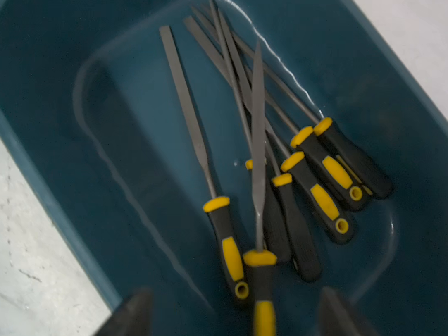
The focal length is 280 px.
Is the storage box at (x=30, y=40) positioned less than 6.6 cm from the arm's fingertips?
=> No.
